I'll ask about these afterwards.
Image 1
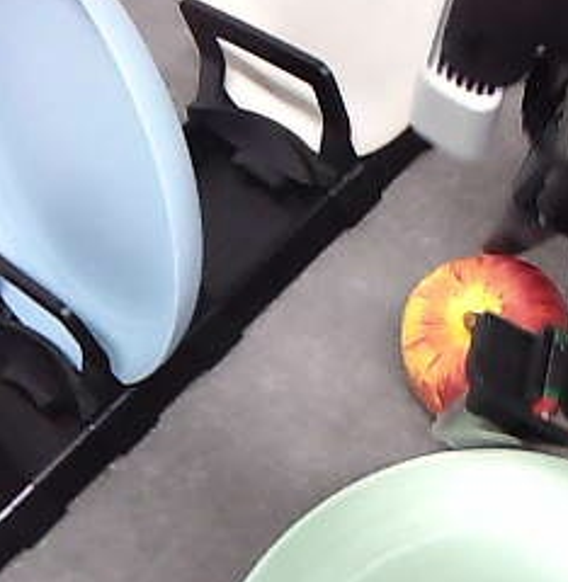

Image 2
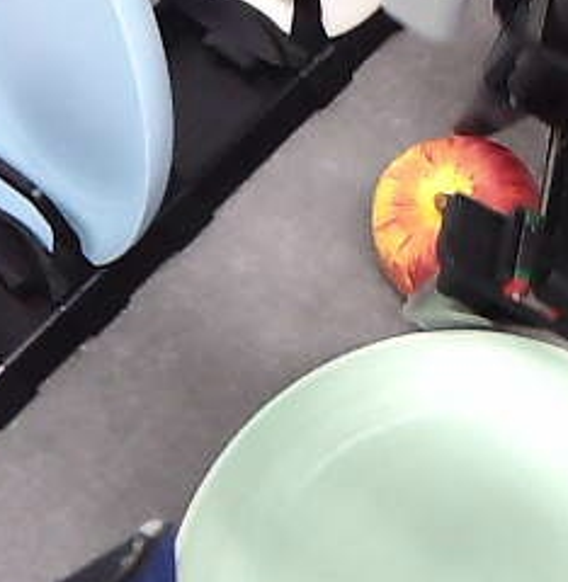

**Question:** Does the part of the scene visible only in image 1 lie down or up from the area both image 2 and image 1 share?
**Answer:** Up

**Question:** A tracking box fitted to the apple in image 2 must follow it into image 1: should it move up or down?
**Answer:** Down

